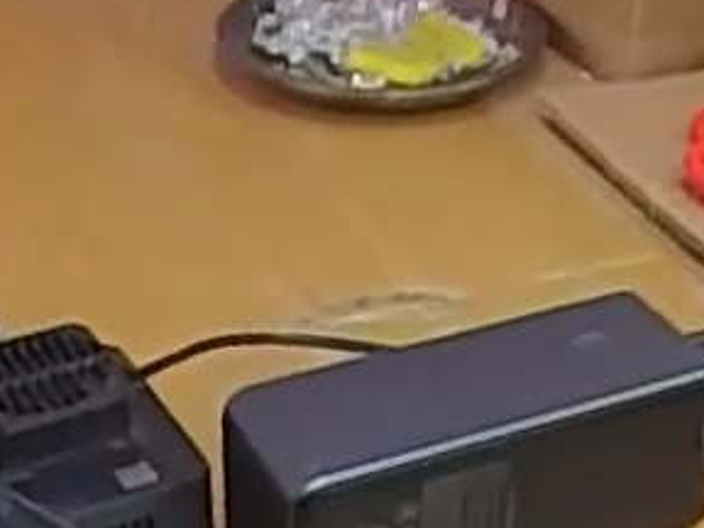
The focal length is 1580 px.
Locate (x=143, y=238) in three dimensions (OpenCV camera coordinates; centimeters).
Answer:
(-10.9, -1.3, 82.5)

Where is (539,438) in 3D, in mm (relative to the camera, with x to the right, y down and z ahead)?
(48, 45, 406)

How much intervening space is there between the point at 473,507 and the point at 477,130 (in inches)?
12.08

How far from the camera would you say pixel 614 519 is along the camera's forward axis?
0.43m

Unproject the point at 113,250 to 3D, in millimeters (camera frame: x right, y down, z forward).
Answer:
(-126, -7, 836)

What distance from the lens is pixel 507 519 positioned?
1.334ft

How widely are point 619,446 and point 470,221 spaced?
0.28m

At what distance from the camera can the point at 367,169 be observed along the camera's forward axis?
0.68 meters

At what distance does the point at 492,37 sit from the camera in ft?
2.50

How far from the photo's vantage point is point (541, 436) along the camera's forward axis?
1.331 feet

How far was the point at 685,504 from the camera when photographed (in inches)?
17.39

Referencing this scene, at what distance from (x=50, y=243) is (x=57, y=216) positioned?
0.86 inches

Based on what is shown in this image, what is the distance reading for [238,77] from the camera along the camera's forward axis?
0.71 meters

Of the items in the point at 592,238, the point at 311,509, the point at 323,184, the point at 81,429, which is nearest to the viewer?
the point at 311,509

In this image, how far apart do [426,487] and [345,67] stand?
0.36 meters

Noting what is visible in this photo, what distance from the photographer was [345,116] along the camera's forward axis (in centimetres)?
69.3

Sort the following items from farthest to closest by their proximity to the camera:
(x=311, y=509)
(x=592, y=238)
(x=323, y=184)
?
(x=323, y=184) > (x=592, y=238) > (x=311, y=509)

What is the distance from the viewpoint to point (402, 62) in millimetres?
719

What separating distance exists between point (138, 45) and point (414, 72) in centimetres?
12.8

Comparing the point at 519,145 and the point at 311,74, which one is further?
the point at 311,74

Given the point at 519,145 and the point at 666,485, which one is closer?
the point at 666,485

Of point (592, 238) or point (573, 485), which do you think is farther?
point (592, 238)

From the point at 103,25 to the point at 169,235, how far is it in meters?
0.11
